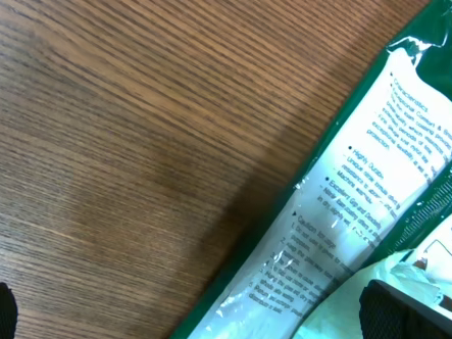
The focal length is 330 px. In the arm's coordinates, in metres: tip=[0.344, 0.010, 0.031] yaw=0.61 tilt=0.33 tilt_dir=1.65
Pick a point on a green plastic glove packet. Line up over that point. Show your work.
Green plastic glove packet: at (415, 143)
Where the gripper would land: (168, 247)
Gap right in the image ≈ 0.104 m
Gap up in the image ≈ 0.044 m
Image right, in the arm's axes = (cos(yaw), sin(yaw)) = (cos(0.61), sin(0.61)) = (0.820, 0.573)
Image up, in the arm's axes = (-sin(yaw), cos(yaw)) = (-0.573, 0.820)
Move = gap right · image right + gap up · image up = 0.104 · (0.820, 0.573) + 0.044 · (-0.573, 0.820) = (0.060, 0.096) m
Target = tip + move = (0.344, 0.010) + (0.060, 0.096) = (0.404, 0.106) m
Length of the move = √(0.060² + 0.096²) = 0.113 m
Lined up before the move (within 0.02 m)? 0.113 ≥ 0.02, so no
